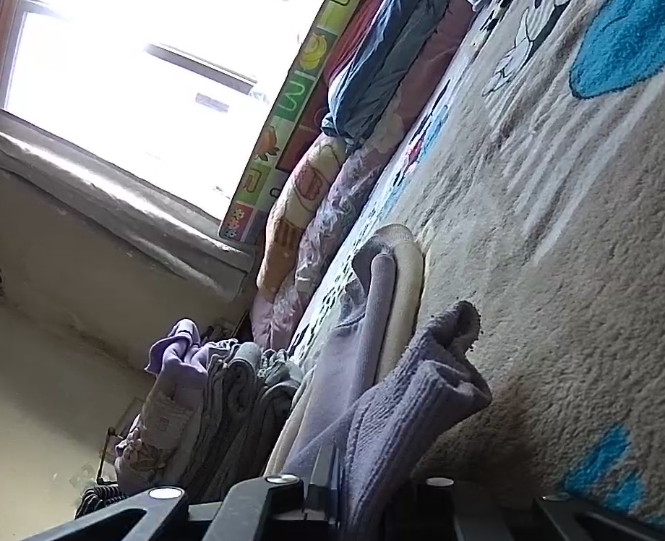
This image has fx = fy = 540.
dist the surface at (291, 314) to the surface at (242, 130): 77 centimeters
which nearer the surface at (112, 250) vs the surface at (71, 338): The surface at (112, 250)
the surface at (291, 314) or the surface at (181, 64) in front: The surface at (291, 314)
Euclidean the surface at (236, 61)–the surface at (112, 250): 92 centimeters
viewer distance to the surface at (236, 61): 184 centimeters
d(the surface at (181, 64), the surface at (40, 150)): 70 centimeters
